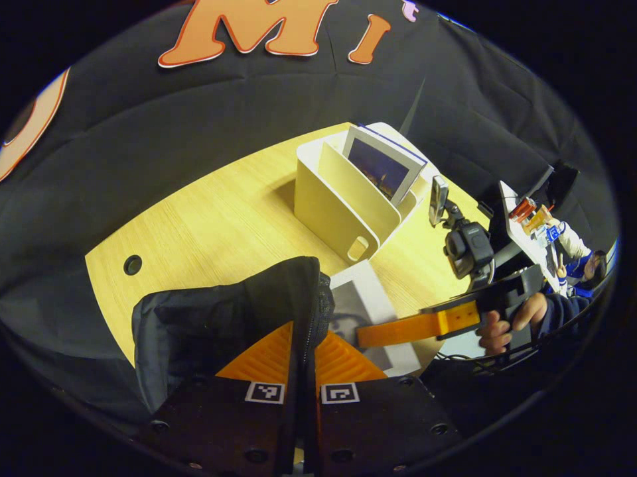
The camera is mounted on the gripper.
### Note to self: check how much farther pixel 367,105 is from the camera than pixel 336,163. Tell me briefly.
Approximately 8.9 inches.

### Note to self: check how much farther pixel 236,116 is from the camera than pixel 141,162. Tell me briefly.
Approximately 4.1 inches.

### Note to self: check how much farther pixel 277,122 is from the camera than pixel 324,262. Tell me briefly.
Approximately 3.7 inches.

